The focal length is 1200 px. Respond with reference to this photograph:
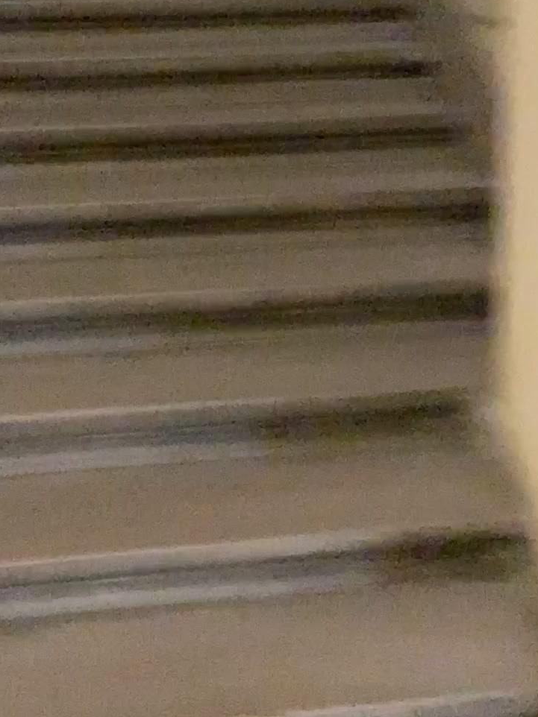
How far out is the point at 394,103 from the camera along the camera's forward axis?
3170 millimetres

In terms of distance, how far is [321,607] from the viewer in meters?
2.21

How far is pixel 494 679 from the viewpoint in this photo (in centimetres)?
198

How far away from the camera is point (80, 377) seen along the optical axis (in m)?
2.50

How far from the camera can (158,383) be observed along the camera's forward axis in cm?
250

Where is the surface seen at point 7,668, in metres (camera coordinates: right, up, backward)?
(-0.43, -0.51, -2.06)

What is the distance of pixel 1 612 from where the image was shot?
2182 mm

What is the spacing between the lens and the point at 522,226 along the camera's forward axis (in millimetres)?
1979

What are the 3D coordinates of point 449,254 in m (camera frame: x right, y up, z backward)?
(0.42, 0.24, -2.73)

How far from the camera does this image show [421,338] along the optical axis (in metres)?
2.52

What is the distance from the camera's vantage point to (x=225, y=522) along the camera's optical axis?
224 centimetres
